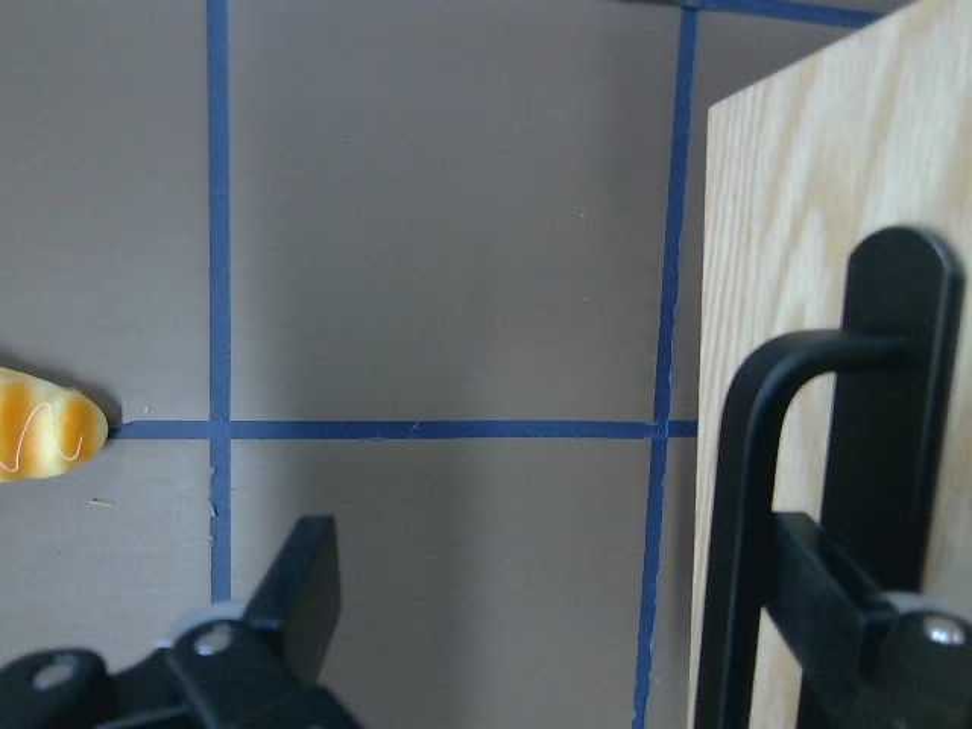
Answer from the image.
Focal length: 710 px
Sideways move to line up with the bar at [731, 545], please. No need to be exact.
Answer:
0.04 m to the right or so.
